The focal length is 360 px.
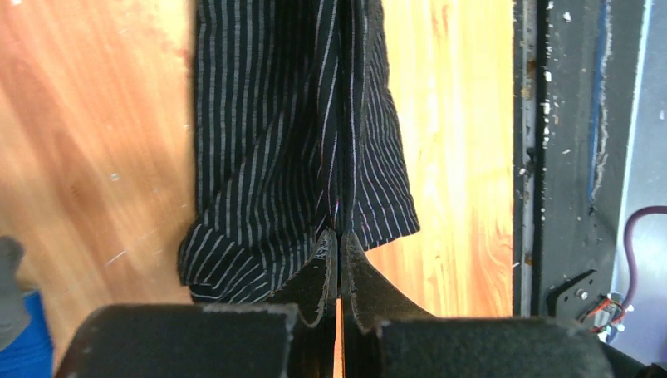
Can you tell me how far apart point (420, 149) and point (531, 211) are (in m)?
0.155

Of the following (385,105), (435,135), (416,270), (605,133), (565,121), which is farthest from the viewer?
(605,133)

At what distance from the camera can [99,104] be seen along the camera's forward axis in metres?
0.148

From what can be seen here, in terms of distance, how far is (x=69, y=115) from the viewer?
14.5 cm

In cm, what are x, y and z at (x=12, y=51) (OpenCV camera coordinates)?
(-11.6, -5.0, 13.3)

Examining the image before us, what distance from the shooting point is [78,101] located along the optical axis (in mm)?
145

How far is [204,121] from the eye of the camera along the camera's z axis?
0.541 feet

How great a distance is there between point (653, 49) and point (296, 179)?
0.355 m

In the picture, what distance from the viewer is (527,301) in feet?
1.106

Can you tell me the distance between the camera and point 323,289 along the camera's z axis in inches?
3.41

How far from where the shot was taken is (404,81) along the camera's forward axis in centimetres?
21.1

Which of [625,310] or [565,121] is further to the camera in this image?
[625,310]

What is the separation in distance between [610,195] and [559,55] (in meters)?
0.167

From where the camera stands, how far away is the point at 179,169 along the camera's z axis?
0.168 metres

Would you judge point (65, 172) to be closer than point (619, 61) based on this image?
Yes

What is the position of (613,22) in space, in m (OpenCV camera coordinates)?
(0.224, -0.133, 0.281)

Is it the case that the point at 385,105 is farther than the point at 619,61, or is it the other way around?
the point at 619,61

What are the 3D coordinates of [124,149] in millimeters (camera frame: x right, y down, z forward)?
(-90, -17, 156)

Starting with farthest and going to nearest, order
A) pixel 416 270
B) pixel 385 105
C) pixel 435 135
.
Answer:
pixel 416 270 > pixel 435 135 > pixel 385 105

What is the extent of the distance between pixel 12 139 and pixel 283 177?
0.353ft

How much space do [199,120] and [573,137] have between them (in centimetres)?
29.6

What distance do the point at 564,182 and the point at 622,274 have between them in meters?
0.185

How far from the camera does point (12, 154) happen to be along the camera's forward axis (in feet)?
0.458
